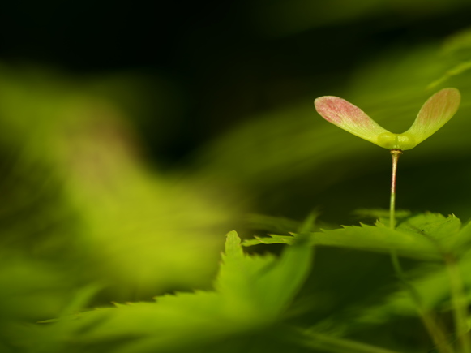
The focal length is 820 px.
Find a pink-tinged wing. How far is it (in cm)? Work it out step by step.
Pixel: (348, 118)
Edges: (314, 100), (379, 135)
Apparent span = √((379 - 314)² + (135 - 100)²) = 74 px
True span ≈ 1.6 cm
Depth = focal length × true span / apparent span = 820 × 1.6 / 74 = 17.7 cm
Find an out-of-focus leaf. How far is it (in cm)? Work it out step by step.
Pixel: (201, 312)
Edges: (74, 342), (308, 269)
Apparent span = √((308 - 74)² + (342 - 269)²) = 245 px
True span ≈ 5.5 cm
Depth = focal length × true span / apparent span = 820 × 5.5 / 245 = 18.4 cm
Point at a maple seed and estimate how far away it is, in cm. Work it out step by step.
Pixel: (383, 136)
Edges: (325, 119), (455, 113)
Apparent span = √((455 - 325)² + (119 - 113)²) = 130 px
True span ≈ 2.7 cm
Depth = focal length × true span / apparent span = 820 × 2.7 / 130 = 17.0 cm
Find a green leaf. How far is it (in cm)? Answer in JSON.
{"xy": [421, 233], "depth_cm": 16.6}
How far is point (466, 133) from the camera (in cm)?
25.2
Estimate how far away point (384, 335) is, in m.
0.258
